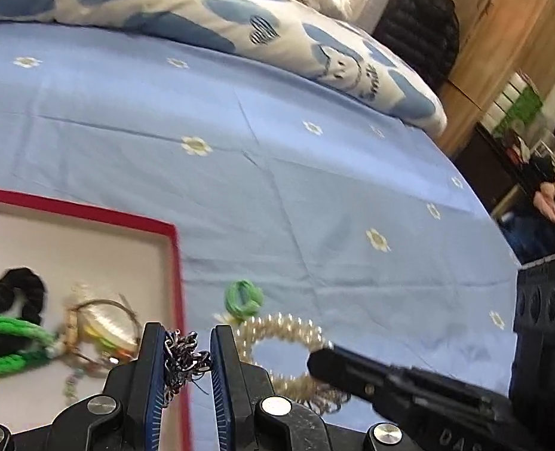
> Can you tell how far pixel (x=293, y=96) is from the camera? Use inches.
It's 34.4 inches away.
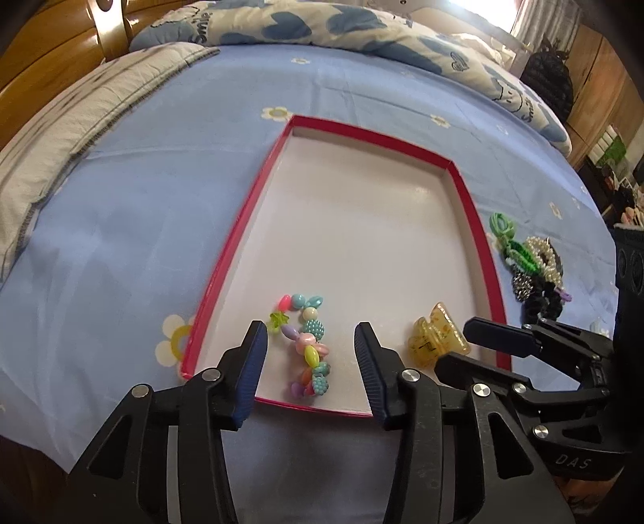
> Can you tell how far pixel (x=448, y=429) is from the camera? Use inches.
It's 4.9 inches away.
